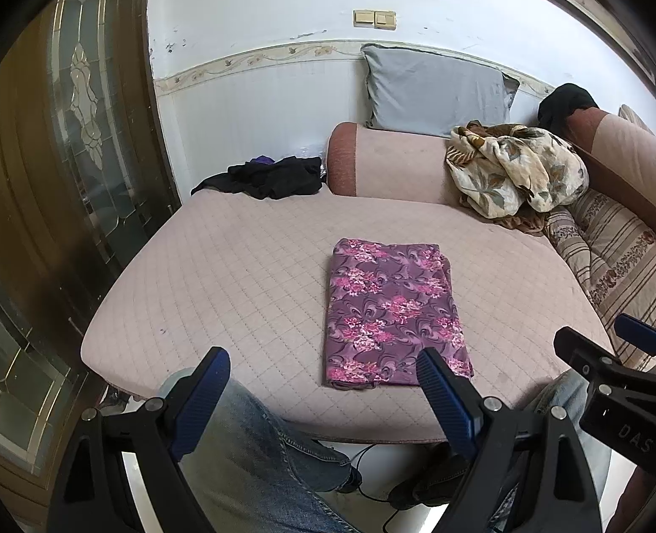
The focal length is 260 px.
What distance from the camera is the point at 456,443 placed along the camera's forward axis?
63 millimetres

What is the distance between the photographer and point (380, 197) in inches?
32.71

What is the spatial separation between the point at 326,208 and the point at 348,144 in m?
0.266

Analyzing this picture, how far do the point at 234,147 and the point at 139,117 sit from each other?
49.7cm

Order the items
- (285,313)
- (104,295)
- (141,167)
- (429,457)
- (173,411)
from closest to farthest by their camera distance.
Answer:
1. (173,411)
2. (285,313)
3. (429,457)
4. (104,295)
5. (141,167)

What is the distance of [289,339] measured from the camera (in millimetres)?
393

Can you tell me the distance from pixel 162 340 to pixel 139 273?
260 millimetres

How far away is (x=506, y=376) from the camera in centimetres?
32.3

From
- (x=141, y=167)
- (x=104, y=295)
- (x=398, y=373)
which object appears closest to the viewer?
(x=398, y=373)

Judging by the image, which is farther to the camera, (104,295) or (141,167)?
(141,167)

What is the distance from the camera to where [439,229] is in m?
0.656

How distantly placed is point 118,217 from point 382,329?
1.062 meters

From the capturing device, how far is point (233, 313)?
43.4cm

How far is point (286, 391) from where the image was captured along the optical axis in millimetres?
335

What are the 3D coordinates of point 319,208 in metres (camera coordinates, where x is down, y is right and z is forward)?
(-0.169, -0.024, 0.743)

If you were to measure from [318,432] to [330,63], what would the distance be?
1.153 m

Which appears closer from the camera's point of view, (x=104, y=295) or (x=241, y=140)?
(x=104, y=295)

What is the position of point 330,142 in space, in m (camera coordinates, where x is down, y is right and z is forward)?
(-0.447, 0.011, 0.859)

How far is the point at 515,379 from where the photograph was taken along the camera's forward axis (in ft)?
1.042

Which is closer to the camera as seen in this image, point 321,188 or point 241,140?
point 321,188

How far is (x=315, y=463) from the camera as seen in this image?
33.6 centimetres

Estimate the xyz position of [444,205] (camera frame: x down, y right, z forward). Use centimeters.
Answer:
(-20.5, 38.9, 78.3)

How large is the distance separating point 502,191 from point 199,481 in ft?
2.980
